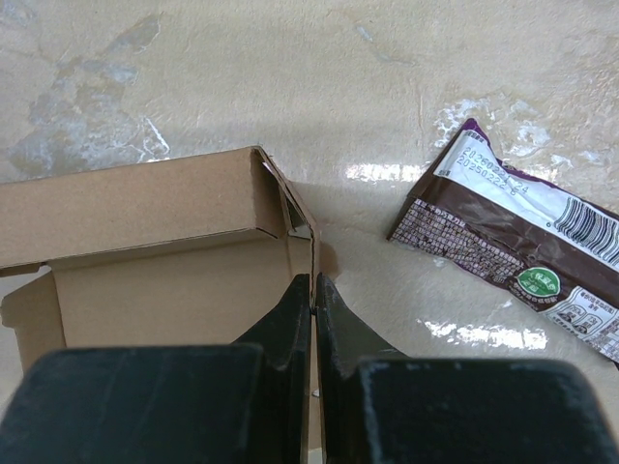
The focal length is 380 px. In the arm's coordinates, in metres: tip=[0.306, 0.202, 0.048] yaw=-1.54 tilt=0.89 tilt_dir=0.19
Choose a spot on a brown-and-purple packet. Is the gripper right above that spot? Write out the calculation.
Brown-and-purple packet: pixel (538, 242)
Spot straight below the gripper: (329, 274)
Offset right in the picture ≈ 0.086 m
Offset up in the picture ≈ 0.016 m
Picture right, in the arm's axes = (cos(yaw), sin(yaw)) = (cos(-1.54), sin(-1.54)) = (0.031, -1.000)
Picture up, in the arm's axes = (-sin(yaw), cos(yaw)) = (1.000, 0.031)
Move = offset right × picture right + offset up × picture up = 0.086 × (0.031, -1.000) + 0.016 × (1.000, 0.031) = (0.019, -0.086) m
Target = tip + move = (0.306, 0.202) + (0.019, -0.086) = (0.325, 0.116) m
Length of the move = √(0.019² + (-0.086)²) = 0.088 m
Lined up (within 0.02 m)? 0.088 ≥ 0.02, so no
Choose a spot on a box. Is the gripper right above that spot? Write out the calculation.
Box: pixel (175, 251)
Spot straight below the gripper: (329, 274)
Offset right in the picture ≈ -0.082 m
Offset up in the picture ≈ 0.011 m
Picture right, in the arm's axes = (cos(yaw), sin(yaw)) = (cos(-1.54), sin(-1.54)) = (0.031, -1.000)
Picture up, in the arm's axes = (-sin(yaw), cos(yaw)) = (1.000, 0.031)
Move = offset right × picture right + offset up × picture up = -0.082 × (0.031, -1.000) + 0.011 × (1.000, 0.031) = (0.008, 0.082) m
Target = tip + move = (0.306, 0.202) + (0.008, 0.082) = (0.314, 0.284) m
Length of the move = √(0.008² + 0.082²) = 0.082 m
Lined up (within 0.02 m)? 0.082 ≥ 0.02, so no
